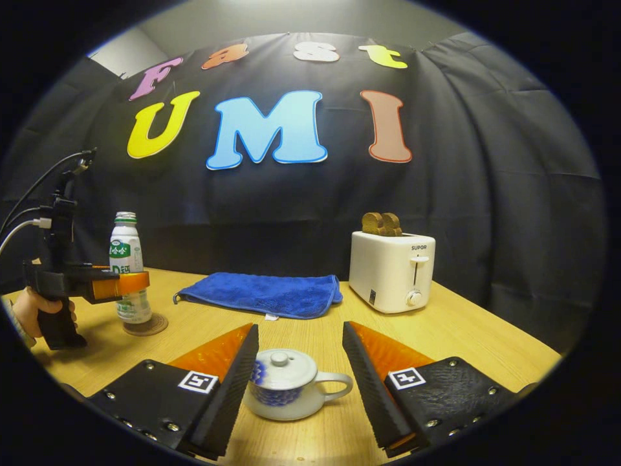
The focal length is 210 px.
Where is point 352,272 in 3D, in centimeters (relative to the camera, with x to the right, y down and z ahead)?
(11.0, 11.3, 51.5)

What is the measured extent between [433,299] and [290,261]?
16.01 inches

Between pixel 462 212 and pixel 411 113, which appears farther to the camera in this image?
pixel 411 113

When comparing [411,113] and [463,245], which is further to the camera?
[411,113]

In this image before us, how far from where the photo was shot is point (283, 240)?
0.583m

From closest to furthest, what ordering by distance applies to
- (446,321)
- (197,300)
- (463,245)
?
(446,321), (197,300), (463,245)

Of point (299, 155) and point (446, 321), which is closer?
point (446, 321)

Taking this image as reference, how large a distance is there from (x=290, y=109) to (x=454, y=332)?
0.762 m

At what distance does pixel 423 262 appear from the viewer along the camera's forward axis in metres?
0.333

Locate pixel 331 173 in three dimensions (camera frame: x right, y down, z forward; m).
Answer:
(0.063, -0.193, 0.572)

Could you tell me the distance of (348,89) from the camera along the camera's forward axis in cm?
56.2

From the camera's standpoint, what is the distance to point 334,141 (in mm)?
567

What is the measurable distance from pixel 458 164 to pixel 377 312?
0.603 m

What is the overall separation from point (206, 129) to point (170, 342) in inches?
26.70

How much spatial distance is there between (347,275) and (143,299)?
0.531 meters

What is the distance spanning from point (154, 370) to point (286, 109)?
0.721 metres

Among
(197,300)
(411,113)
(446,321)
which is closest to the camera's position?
(446,321)

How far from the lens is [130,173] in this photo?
1.632 ft

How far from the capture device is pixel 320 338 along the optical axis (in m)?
0.276

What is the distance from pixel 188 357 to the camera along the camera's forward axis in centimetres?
7.8

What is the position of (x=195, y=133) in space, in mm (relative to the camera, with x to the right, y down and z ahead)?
(-372, -385, 536)

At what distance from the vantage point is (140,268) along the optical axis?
21.8 centimetres

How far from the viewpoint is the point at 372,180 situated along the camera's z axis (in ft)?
1.940
